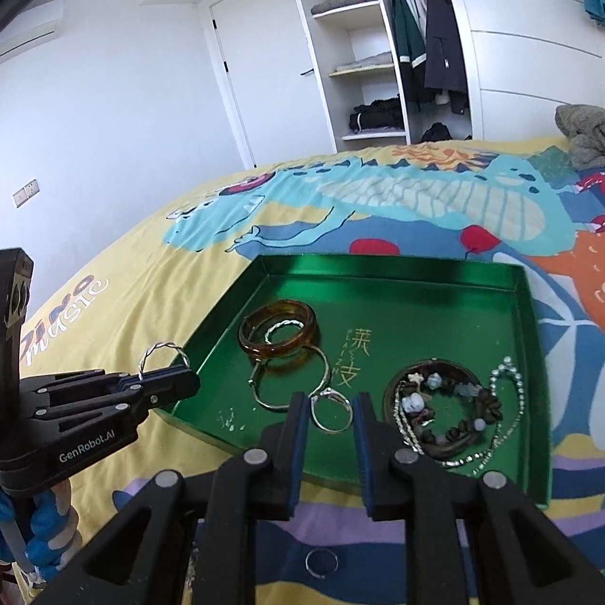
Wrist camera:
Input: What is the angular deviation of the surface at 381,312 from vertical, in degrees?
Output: 88°
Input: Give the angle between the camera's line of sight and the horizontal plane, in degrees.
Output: 37°
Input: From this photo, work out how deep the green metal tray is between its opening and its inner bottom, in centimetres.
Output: 2 centimeters
